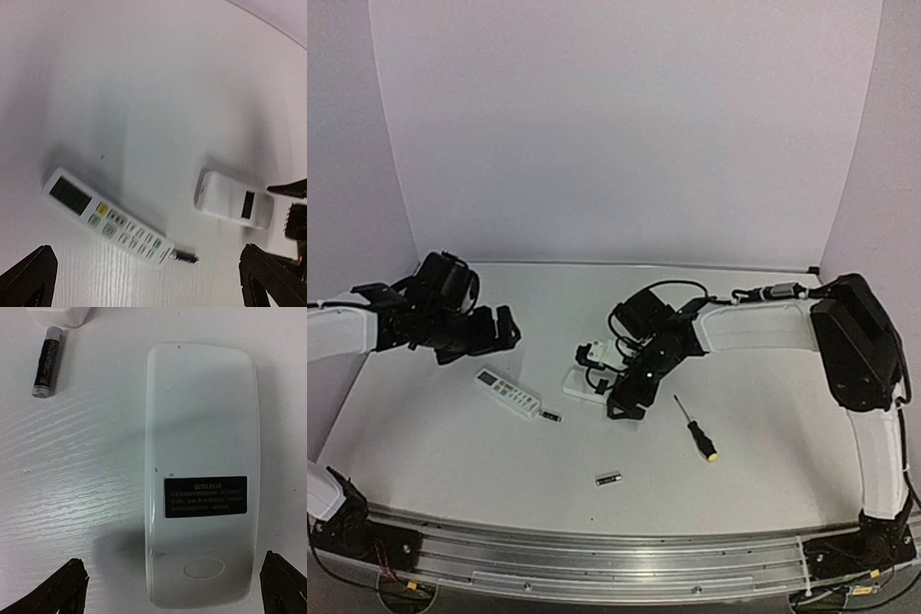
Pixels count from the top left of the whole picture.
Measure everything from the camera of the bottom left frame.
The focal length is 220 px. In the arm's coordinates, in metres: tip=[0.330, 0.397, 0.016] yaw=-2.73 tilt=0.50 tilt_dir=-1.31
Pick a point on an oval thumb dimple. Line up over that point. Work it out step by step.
Oval thumb dimple: at (206, 567)
Where the gripper would land: (172, 572)
Offset right in the image ≈ 0.016 m
Offset up in the image ≈ 0.003 m
Image right, in the arm's axes = (cos(yaw), sin(yaw)) = (cos(-2.73), sin(-2.73)) = (-0.916, -0.400)
Image up, in the arm's axes = (-sin(yaw), cos(yaw)) = (0.400, -0.916)
Move = offset right × image right + offset up × image up = 0.016 × (-0.916, -0.400) + 0.003 × (0.400, -0.916) = (-0.013, -0.009) m
Target = tip + move = (0.330, 0.397) + (-0.013, -0.009) = (0.317, 0.388) m
Length of the move = √((-0.013)² + (-0.009)²) = 0.016 m
Lined up already (within 0.02 m)? 0.016 < 0.02, so yes
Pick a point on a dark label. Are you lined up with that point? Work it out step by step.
Dark label: at (206, 497)
Where the gripper would land: (172, 572)
Offset right in the image ≈ 0.015 m
Offset up in the image ≈ 0.036 m
Image right, in the arm's axes = (cos(yaw), sin(yaw)) = (cos(-2.73), sin(-2.73)) = (-0.916, -0.400)
Image up, in the arm's axes = (-sin(yaw), cos(yaw)) = (0.400, -0.916)
Move = offset right × image right + offset up × image up = 0.015 × (-0.916, -0.400) + 0.036 × (0.400, -0.916) = (0.001, -0.039) m
Target = tip + move = (0.330, 0.397) + (0.001, -0.039) = (0.331, 0.358) m
Length of the move = √(0.001² + (-0.039)²) = 0.039 m
Lined up (within 0.02 m)? 0.039 ≥ 0.02, so no
